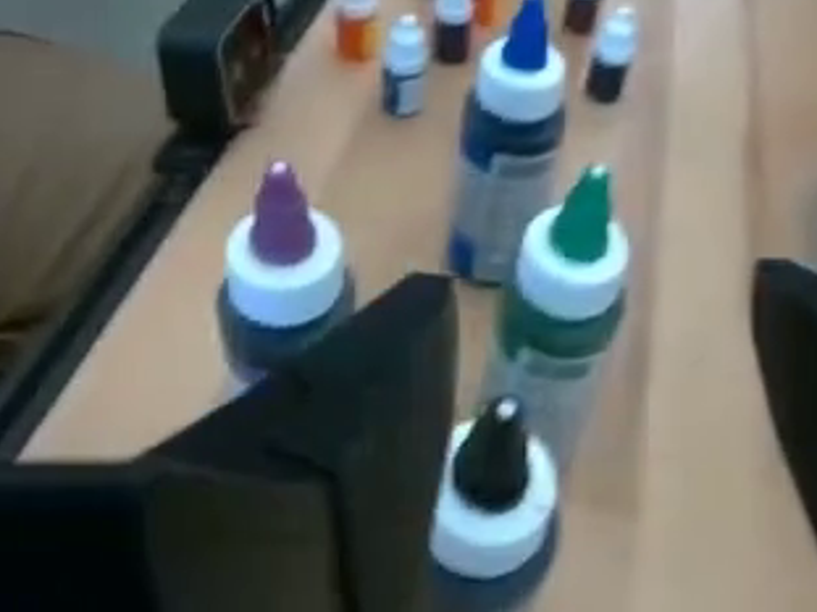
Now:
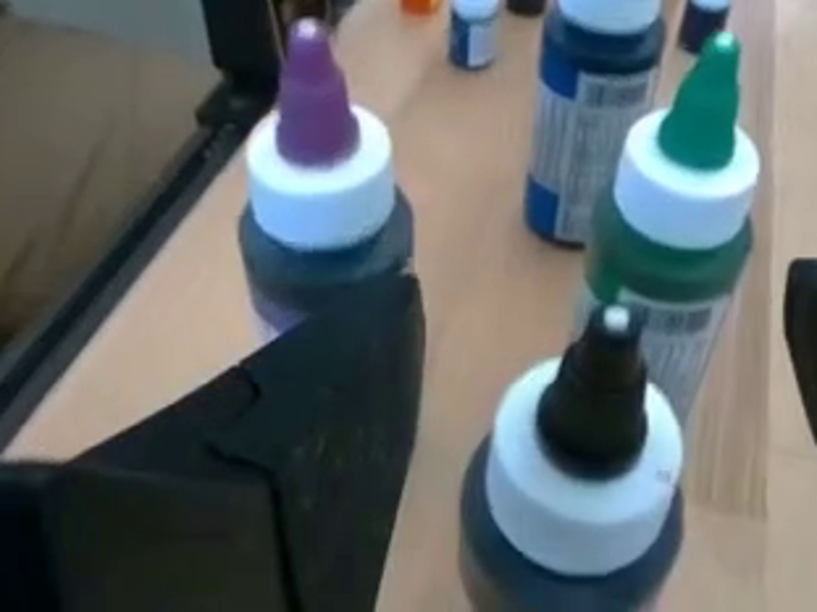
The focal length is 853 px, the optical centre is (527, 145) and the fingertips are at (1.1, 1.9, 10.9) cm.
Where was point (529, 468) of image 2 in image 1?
[445, 505]
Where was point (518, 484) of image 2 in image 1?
[437, 517]
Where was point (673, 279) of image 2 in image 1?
[561, 341]
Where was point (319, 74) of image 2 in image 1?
[287, 197]
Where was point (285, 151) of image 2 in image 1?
[255, 250]
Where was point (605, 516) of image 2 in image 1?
[498, 538]
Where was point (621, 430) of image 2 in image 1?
[508, 482]
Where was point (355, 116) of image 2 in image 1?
[313, 224]
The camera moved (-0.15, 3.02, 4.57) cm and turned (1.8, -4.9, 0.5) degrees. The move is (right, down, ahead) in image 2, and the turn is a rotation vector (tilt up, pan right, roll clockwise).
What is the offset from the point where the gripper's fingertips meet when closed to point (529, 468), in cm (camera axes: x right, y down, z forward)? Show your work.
Same point in image 1: (445, 505)
Lens distortion: small
Corrected for the turn = (445, 505) rotated by (-1.8, 4.9, -0.5) degrees = (521, 536)
Disparity in y = 536 - 468 = 68 px
Pixels from centre = 536 - 145 = 391 px
Depth = (focal length * move down - pixels from centre * move ahead) / disparity = (853 * 3.02 - 391 * 4.57) / 68 = (2576.06 - 1786.87) / 68 = 789.19 / 68 = 11.6 cm
Right of the camera = (x - centre x) * depth / focal length = (529 - 527) * 11.6 / 853 = 0.0 cm
Down from the camera = (y - centre y) * depth / focal length = (468 - 145) * 11.6 / 853 = 4.4 cm
From the fingertips = (right, down, depth) - fingertips = (0.0, 4.4, 11.6) - (1.1, 1.9, 10.9) = (-1.1, 2.5, 0.7) cm
Between the fingers? no
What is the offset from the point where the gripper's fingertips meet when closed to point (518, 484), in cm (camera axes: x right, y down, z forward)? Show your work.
Same point in image 1: (437, 517)
Lens distortion: small
Corrected for the turn = (437, 517) rotated by (-1.8, 4.9, -0.5) degrees = (513, 548)
Disparity in y = 548 - 484 = 64 px
Pixels from centre = 548 - 145 = 403 px
Depth = (focal length * move down - pixels from centre * move ahead) / disparity = (853 * 3.02 - 403 * 4.57) / 64 = (2576.06 - 1841.71) / 64 = 734.35 / 64 = 11.5 cm
Right of the camera = (x - centre x) * depth / focal length = (518 - 527) * 11.5 / 853 = -0.1 cm
Down from the camera = (y - centre y) * depth / focal length = (484 - 145) * 11.5 / 853 = 4.6 cm
From the fingertips = (right, down, depth) - fingertips = (-0.1, 4.6, 11.5) - (1.1, 1.9, 10.9) = (-1.2, 2.7, 0.6) cm
Between the fingers? no
